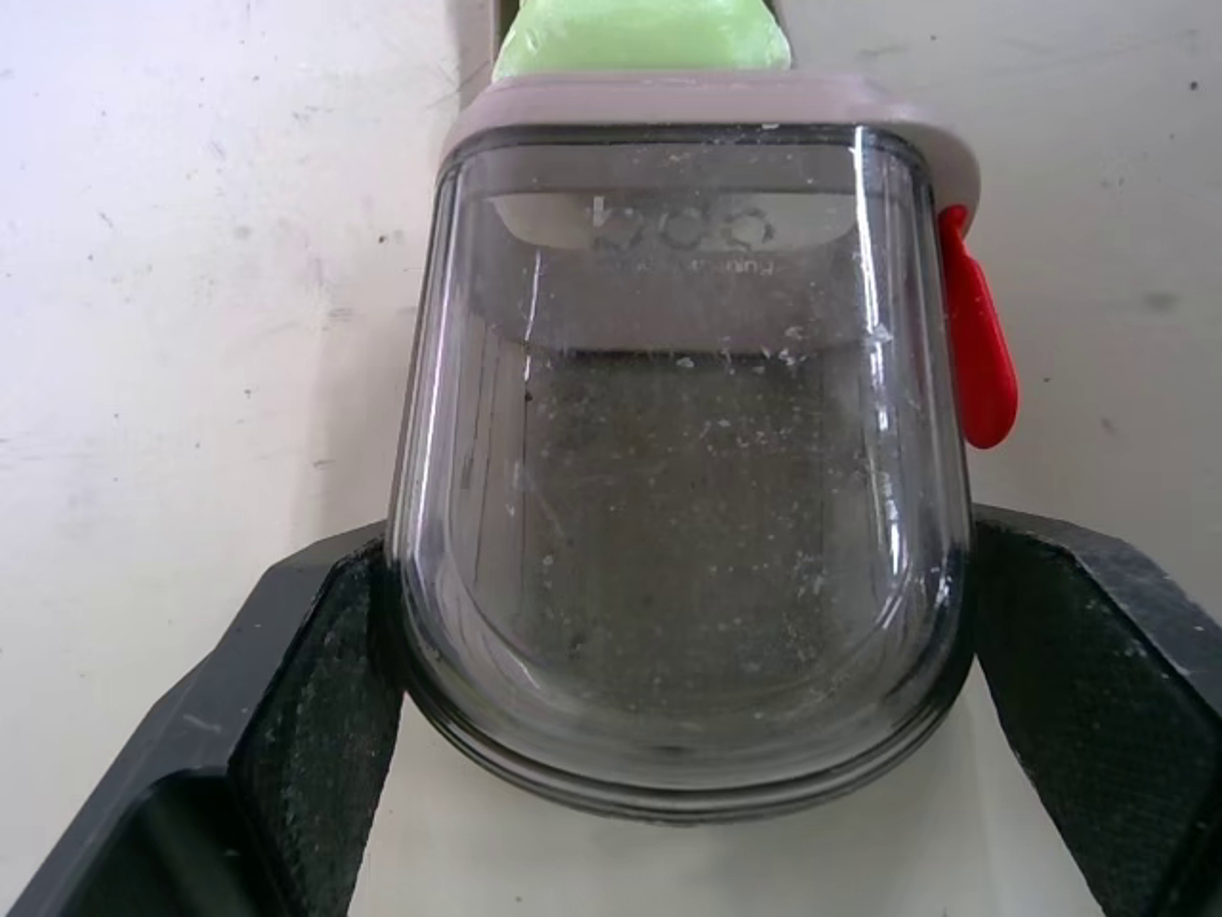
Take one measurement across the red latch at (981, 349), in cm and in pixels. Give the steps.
Real size ≈ 3.3 cm
Endpoints: (961, 207), (995, 444)
Apparent size = sqrt((995 - 961)^2 + (444 - 207)^2) = 239 px
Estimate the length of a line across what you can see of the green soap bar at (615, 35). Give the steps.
Real size ≈ 4.4 cm
Endpoints: (507, 40), (780, 29)
Apparent size = sqrt((780 - 507)^2 + (40 - 29)^2) = 273 px
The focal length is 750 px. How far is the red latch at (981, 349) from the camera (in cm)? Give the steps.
Distance = focal length * real size / apparent size = 750 * 3.3 / 239 = 10.4 cm
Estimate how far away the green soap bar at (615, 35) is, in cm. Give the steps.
Distance = focal length * real size / apparent size = 750 * 4.4 / 273 = 12.1 cm
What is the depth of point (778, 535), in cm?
8.2
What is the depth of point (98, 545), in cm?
11.6
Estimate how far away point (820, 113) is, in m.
0.095
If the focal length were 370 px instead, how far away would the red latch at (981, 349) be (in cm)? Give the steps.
Distance = focal length * real size / apparent size = 370 * 3.3 / 239 = 5.1 cm
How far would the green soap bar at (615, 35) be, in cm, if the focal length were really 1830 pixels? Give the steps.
Distance = focal length * real size / apparent size = 1830 * 4.4 / 273 = 29.5 cm
